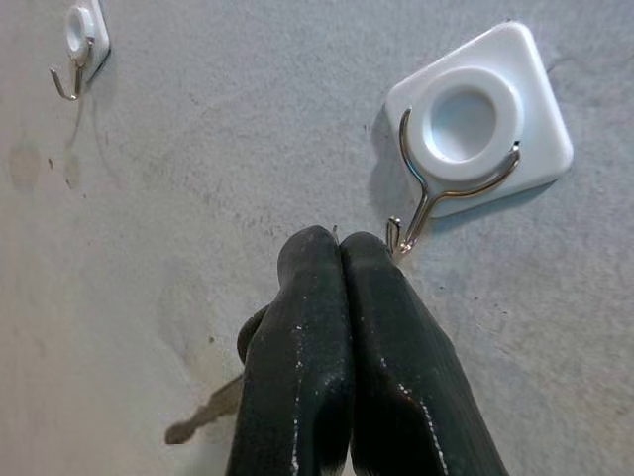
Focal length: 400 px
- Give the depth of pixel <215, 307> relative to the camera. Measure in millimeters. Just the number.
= 202
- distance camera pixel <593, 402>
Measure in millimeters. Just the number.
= 105
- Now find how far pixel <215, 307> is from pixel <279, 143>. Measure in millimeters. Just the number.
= 90
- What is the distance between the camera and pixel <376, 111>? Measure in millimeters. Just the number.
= 138
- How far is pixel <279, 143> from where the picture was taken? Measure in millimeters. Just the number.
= 167
